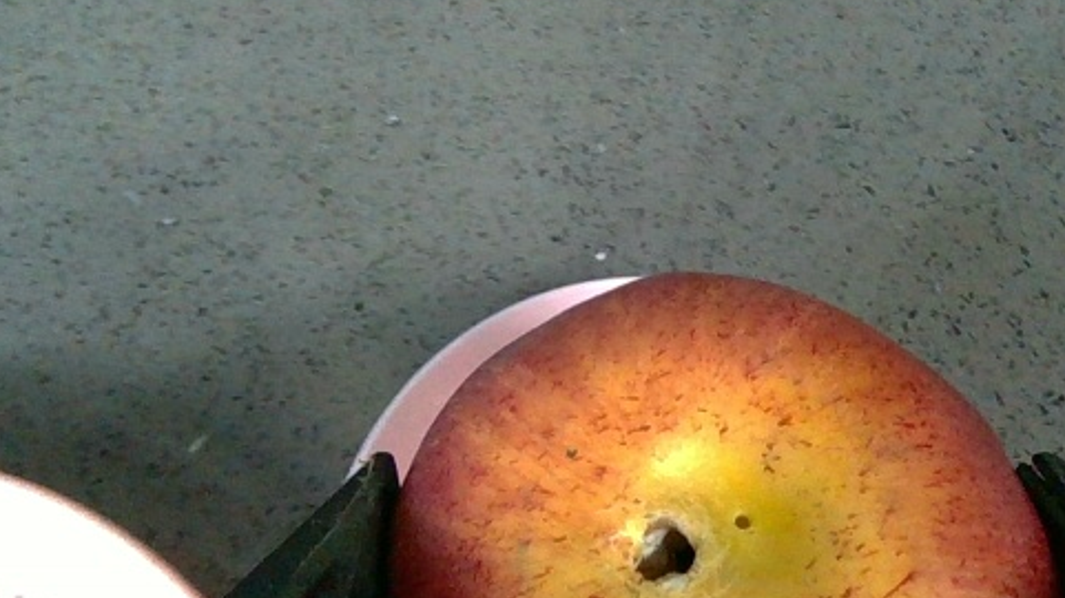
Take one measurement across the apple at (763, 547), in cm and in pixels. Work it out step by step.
True span ≈ 6.5 cm
Edge pixels: (390, 547), (1046, 547)
Span in pixels = 1046 − 390 = 656 px
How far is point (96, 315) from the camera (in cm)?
21.4
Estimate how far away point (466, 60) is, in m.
0.261
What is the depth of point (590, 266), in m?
0.233
